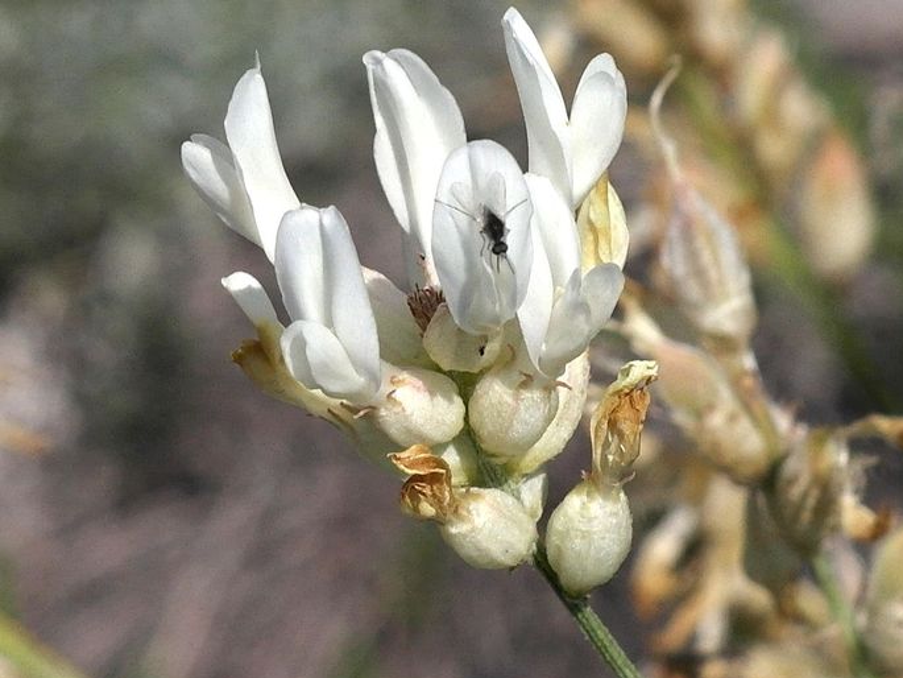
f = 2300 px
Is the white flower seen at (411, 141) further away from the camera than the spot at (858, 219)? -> No
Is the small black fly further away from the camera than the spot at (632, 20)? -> No
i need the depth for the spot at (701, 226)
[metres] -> 0.149 meters
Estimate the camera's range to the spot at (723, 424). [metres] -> 0.144 meters
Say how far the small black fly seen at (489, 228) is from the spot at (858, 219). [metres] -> 0.092 meters
